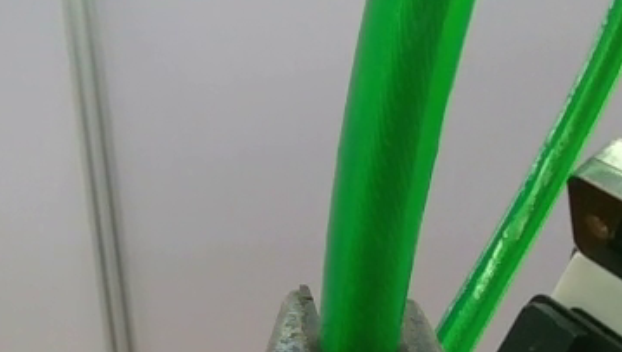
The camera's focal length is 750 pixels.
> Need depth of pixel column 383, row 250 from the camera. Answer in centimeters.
9.8 cm
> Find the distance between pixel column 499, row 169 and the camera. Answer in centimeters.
81.0 cm
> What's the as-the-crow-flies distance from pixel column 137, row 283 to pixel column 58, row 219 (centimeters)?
13.8 cm
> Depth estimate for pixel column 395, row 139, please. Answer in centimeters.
9.3 cm
